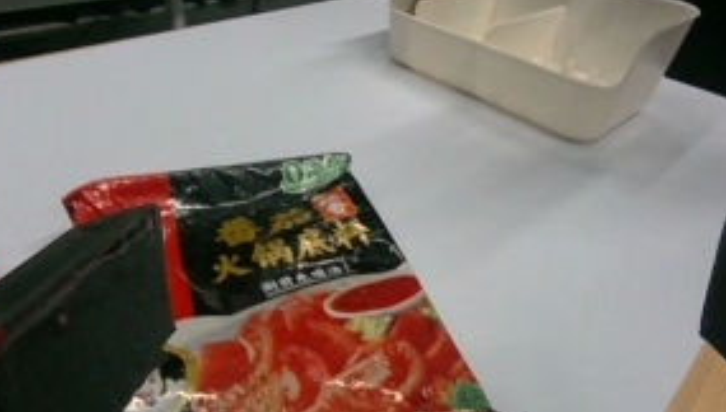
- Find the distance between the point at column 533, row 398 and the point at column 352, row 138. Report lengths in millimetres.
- 226 mm
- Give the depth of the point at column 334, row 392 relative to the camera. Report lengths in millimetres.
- 185 mm
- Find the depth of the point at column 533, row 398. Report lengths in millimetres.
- 235 mm
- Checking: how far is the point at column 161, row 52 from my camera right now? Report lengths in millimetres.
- 493 mm
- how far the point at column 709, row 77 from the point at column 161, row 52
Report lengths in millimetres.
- 643 mm
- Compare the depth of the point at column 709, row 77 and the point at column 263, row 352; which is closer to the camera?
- the point at column 263, row 352
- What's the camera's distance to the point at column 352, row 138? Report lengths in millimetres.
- 401 mm
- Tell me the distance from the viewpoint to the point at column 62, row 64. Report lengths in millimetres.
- 455 mm
